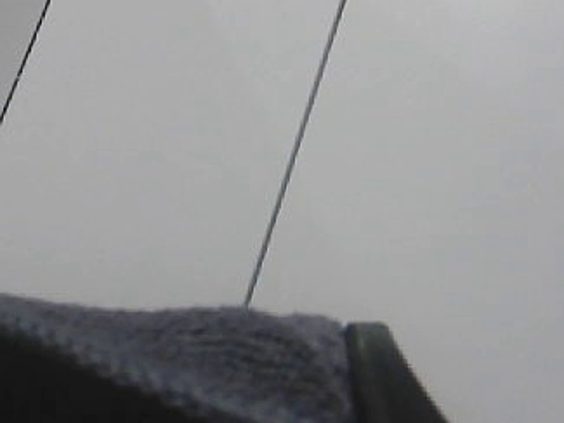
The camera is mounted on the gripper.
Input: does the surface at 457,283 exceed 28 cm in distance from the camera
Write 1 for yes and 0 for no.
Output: 1
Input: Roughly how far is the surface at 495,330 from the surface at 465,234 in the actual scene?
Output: 7.5 cm.
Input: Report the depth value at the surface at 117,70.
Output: 85.0 cm.
